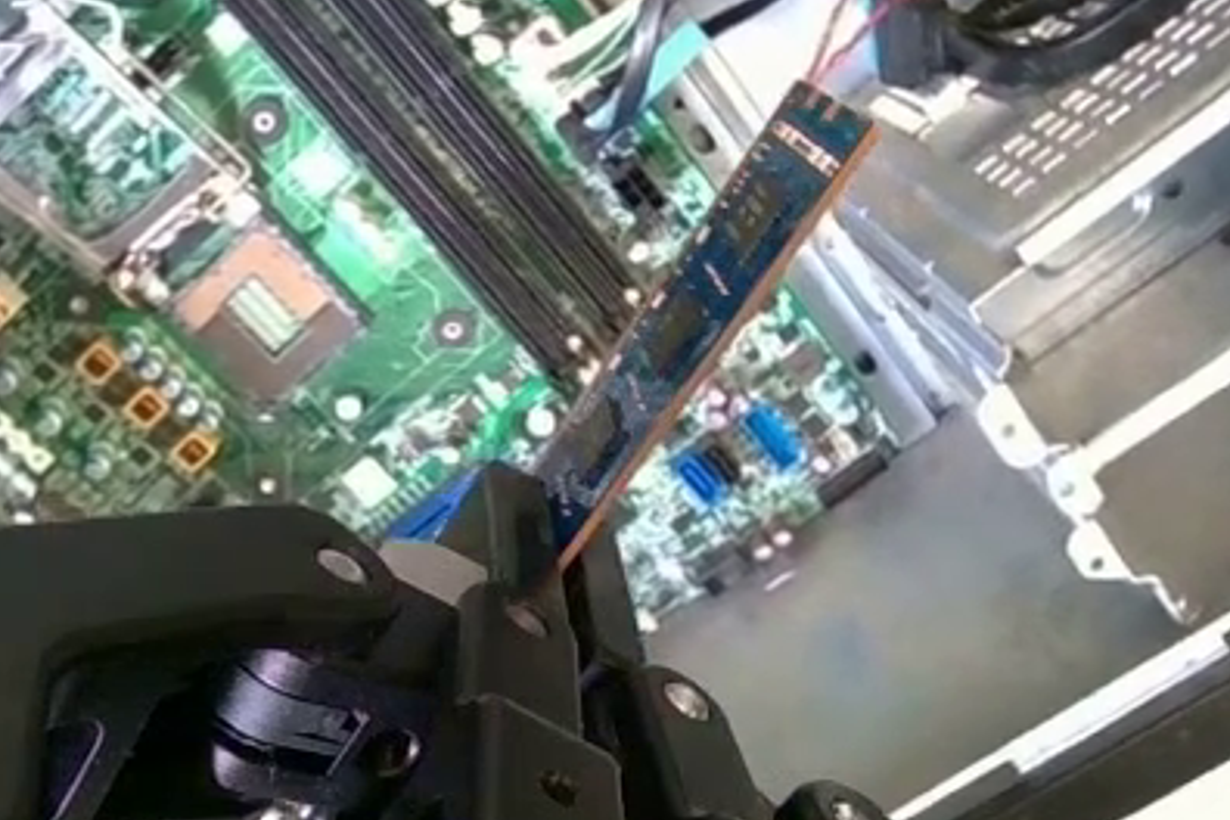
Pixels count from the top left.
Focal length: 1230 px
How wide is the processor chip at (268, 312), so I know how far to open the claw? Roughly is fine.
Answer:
Roughly 0.04 m.
